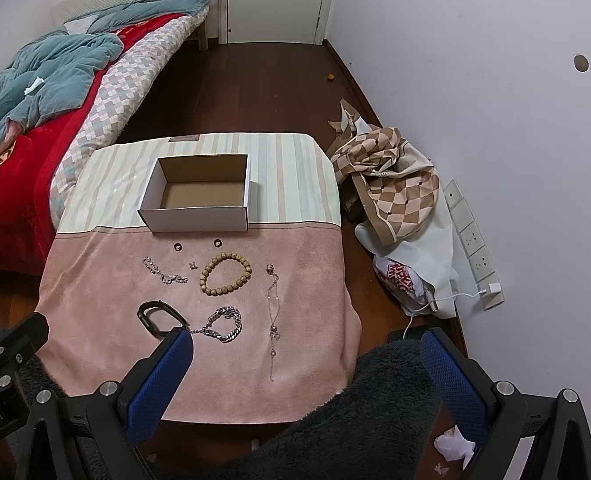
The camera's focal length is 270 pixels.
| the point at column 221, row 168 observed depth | 474 mm |
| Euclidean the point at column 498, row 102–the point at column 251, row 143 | 690 mm |
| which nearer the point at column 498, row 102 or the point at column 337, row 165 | the point at column 498, row 102 |
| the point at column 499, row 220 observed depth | 606 mm |
